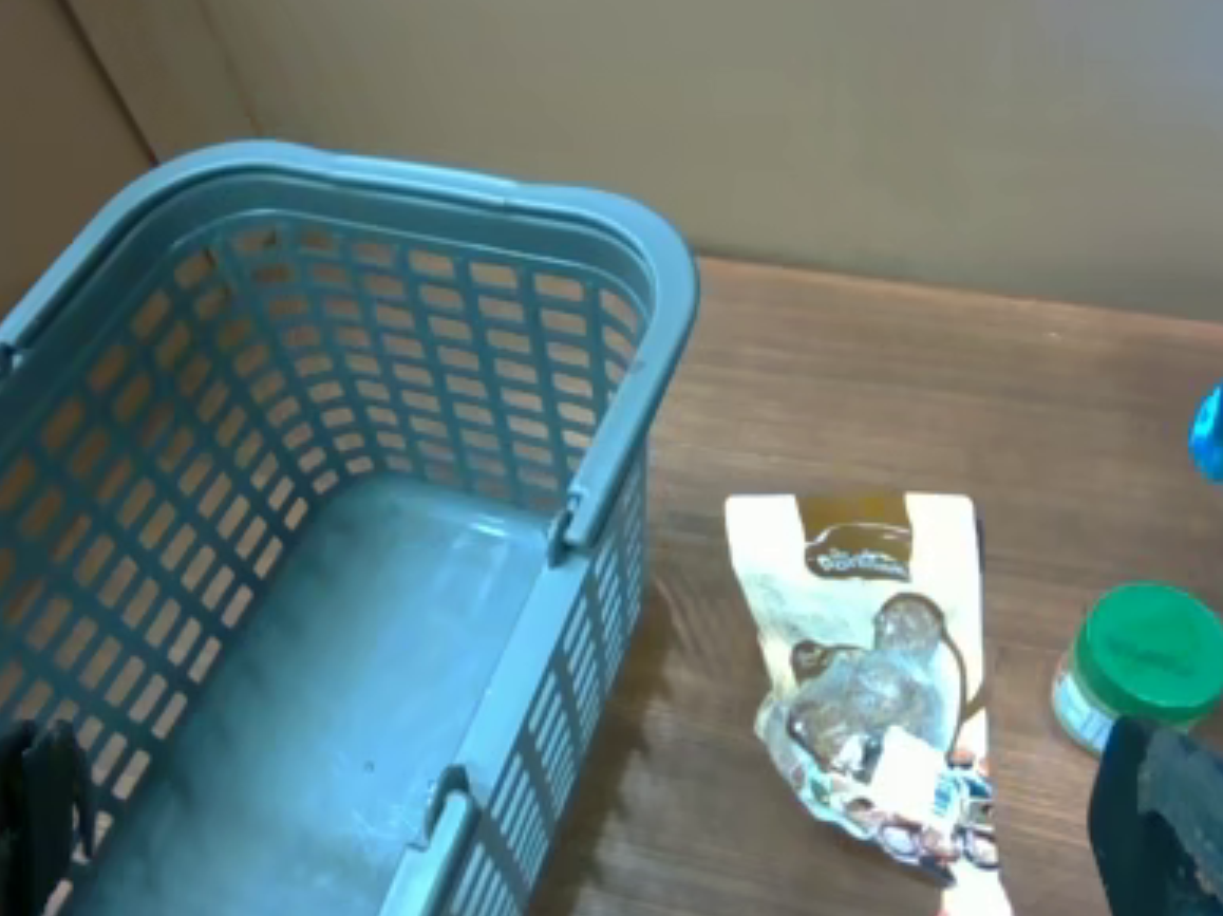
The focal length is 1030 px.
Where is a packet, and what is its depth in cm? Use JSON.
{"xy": [857, 565], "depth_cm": 59.8}
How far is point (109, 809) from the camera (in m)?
0.554
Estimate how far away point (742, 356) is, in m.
0.757
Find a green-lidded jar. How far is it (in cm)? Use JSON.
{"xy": [1145, 667], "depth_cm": 49.2}
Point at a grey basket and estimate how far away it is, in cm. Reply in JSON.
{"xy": [245, 540], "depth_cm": 62.6}
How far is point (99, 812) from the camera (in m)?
0.552
